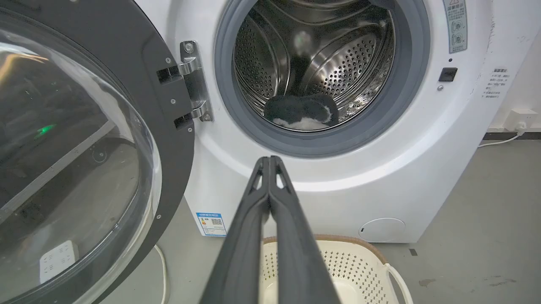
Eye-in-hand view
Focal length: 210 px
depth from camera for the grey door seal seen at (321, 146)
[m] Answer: 0.423m
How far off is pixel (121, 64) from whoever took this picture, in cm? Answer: 23.8cm
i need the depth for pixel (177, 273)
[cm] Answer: 56.2cm
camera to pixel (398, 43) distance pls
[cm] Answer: 33.1cm
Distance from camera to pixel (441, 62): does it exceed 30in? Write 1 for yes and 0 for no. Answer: 0
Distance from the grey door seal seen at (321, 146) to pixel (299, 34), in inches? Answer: 15.2in
